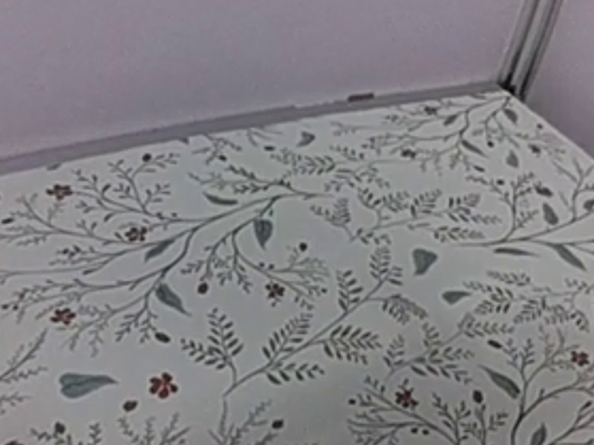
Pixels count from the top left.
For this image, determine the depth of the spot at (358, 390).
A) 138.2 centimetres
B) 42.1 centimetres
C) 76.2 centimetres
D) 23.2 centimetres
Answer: B) 42.1 centimetres
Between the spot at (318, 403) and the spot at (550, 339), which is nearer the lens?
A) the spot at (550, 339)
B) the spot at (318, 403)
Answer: B) the spot at (318, 403)
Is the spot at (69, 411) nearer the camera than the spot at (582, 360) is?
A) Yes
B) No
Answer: A) Yes
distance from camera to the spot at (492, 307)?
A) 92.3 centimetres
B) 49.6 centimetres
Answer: B) 49.6 centimetres
